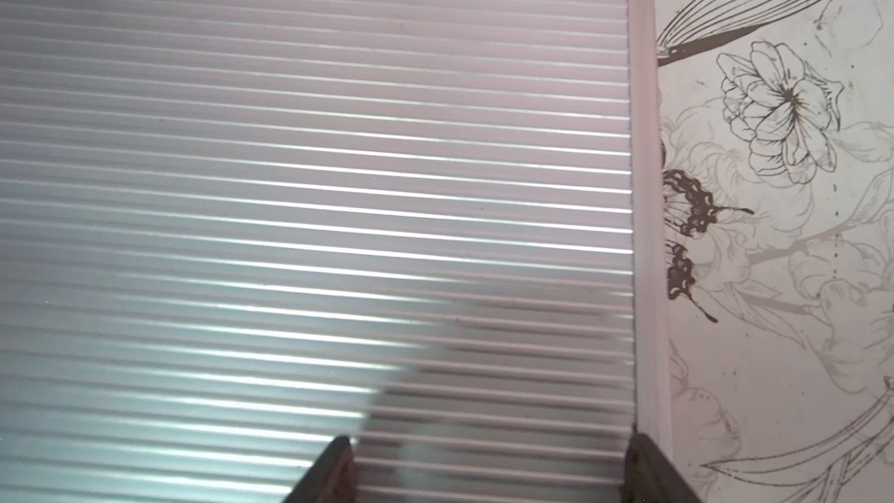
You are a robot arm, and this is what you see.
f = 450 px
Q: how far till the fingertips are even with the closed silver ribbed-aluminium case at pixel <276, 195>
In cm, please.
A: 4.4
Q: For alignment with the closed silver ribbed-aluminium case at pixel <276, 195>, what lateral step should the arm take in cm? Positive means right.
A: -5.7
